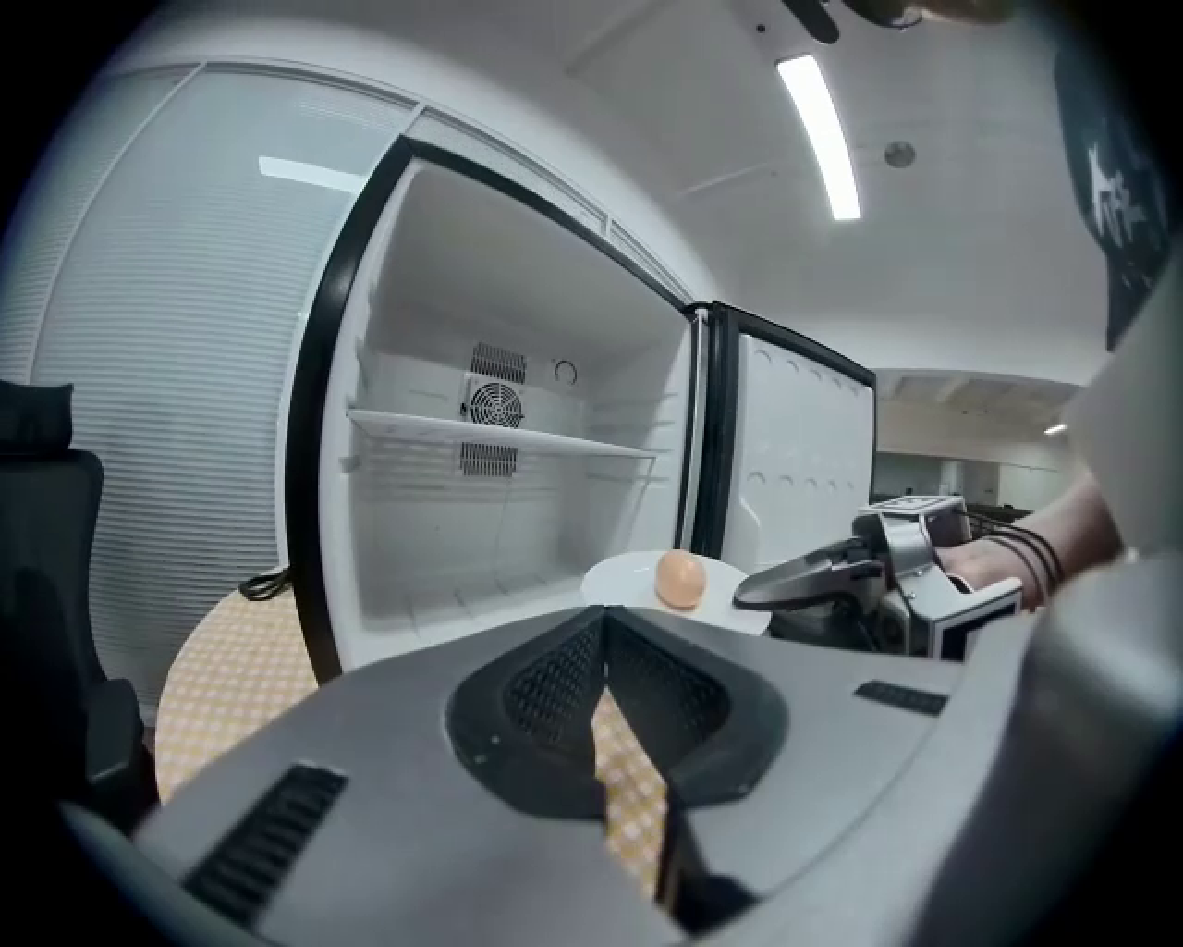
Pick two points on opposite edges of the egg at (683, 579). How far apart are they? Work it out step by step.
Actual size ≈ 4.4 cm
Endpoints: (655, 579), (707, 579)
Size in pixels = 707 − 655 = 52 px
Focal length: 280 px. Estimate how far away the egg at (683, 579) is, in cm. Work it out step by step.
Distance from the camera = focal length × actual size ÷ size in pixels = 280 × 4.4 ÷ 52 = 23.7 cm
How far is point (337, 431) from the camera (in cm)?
13.8
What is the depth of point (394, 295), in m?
0.258
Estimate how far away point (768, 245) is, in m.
2.265
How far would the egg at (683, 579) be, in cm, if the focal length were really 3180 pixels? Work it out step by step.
Distance from the camera = focal length × actual size ÷ size in pixels = 3180 × 4.4 ÷ 52 = 269.1 cm
